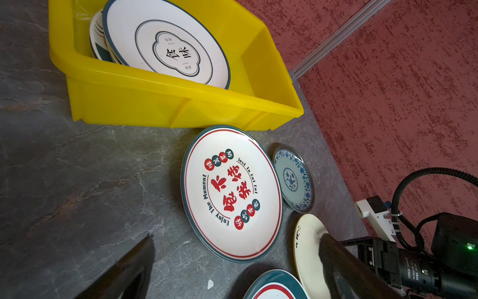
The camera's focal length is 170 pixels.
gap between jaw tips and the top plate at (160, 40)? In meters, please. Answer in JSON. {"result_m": 0.282}
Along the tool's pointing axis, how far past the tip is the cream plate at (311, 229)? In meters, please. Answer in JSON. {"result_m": 0.190}
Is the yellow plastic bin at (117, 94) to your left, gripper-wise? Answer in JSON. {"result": true}
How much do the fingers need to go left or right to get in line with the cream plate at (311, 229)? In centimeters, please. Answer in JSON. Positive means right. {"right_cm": 16.4}
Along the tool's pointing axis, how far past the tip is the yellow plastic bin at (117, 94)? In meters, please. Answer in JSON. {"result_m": 0.099}
